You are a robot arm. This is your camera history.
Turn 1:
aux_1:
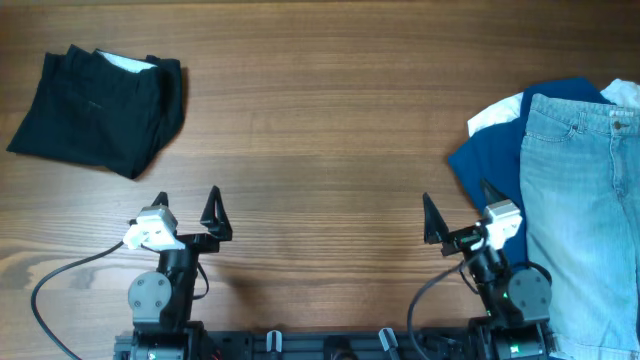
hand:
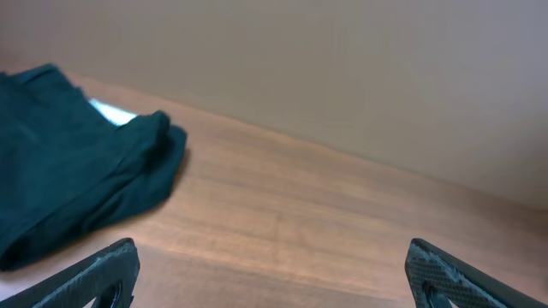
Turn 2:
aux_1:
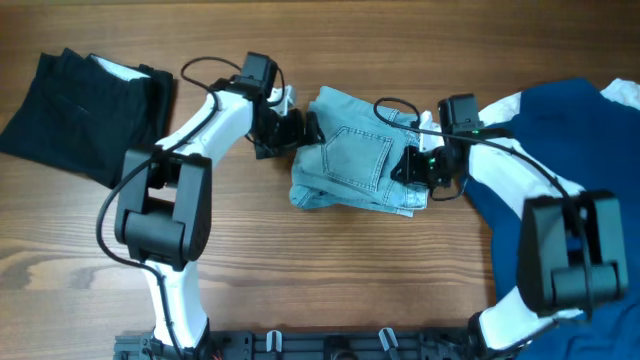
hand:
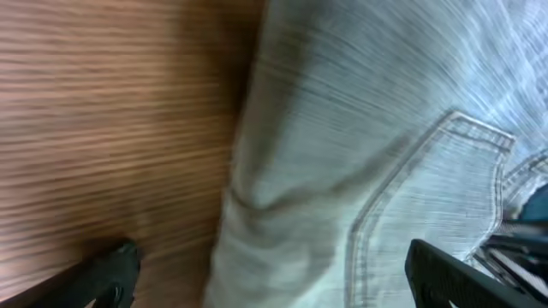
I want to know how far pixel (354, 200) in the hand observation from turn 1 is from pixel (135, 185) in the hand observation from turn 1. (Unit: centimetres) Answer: approx 34.9 cm
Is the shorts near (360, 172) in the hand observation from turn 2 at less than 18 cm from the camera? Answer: Yes
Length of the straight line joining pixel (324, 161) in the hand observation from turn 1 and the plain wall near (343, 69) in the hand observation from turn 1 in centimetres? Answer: It comes to 19.0 cm.
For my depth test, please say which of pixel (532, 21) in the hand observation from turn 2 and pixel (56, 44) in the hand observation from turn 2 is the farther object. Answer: The farther one is pixel (532, 21) in the hand observation from turn 2.
